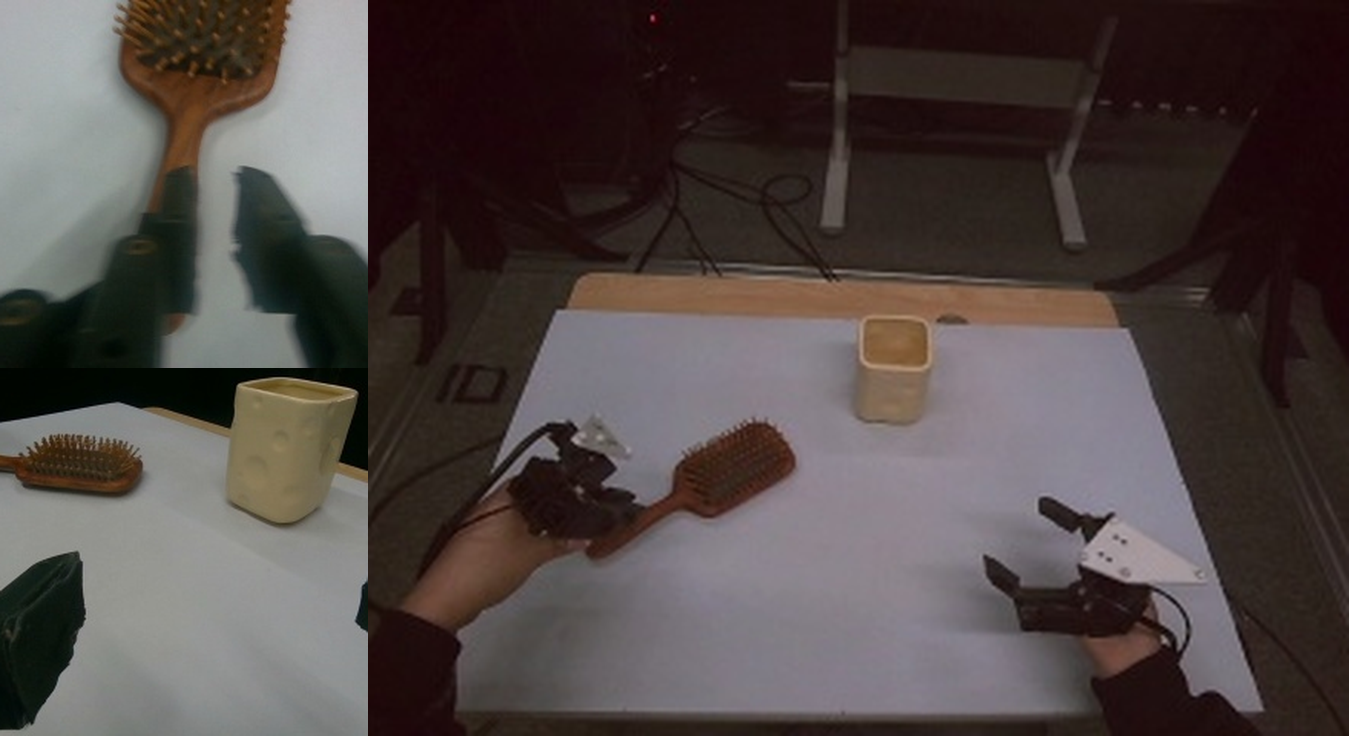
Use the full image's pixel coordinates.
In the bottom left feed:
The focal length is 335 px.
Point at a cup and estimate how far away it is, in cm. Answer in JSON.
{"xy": [288, 448], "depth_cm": 26.2}
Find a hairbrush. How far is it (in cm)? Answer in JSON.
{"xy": [54, 463], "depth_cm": 34.6}
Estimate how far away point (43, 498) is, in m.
0.334
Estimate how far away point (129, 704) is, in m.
0.166
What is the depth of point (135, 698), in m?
0.169
